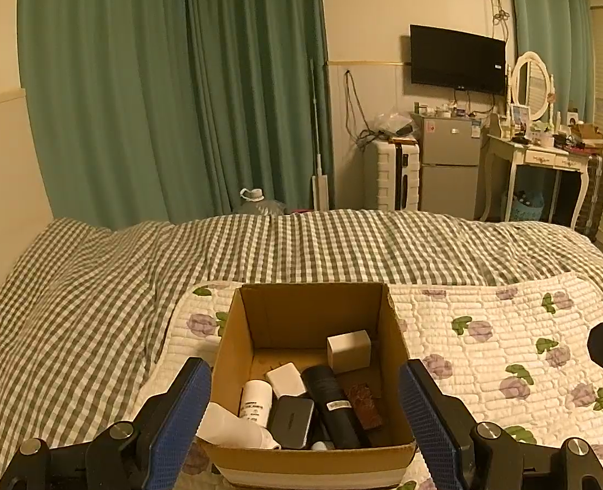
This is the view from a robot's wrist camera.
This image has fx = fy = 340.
### What is the depth value of the spot at pixel (352, 35)?
1.96 m.

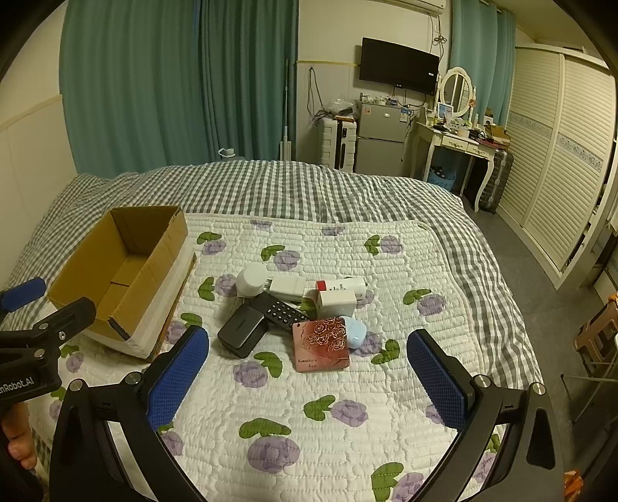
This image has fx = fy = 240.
### What is the depth value of the spot at pixel (200, 188)?
0.54 m.

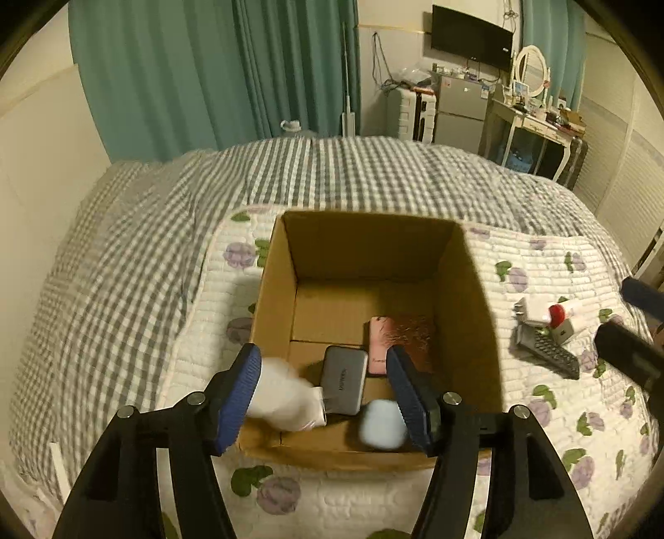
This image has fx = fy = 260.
### What is the depth value of the spot at pixel (415, 479)?
0.18 m.

